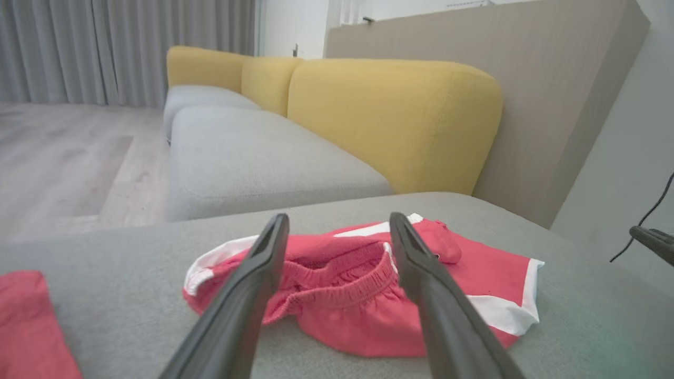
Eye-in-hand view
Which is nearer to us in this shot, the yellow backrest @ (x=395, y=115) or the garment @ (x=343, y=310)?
The garment
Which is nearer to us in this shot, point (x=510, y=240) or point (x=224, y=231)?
Point (x=224, y=231)
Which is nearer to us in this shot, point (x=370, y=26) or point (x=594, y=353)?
Point (x=594, y=353)
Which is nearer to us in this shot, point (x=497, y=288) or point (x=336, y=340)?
Point (x=336, y=340)
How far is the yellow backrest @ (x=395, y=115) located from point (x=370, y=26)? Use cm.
83.5 cm
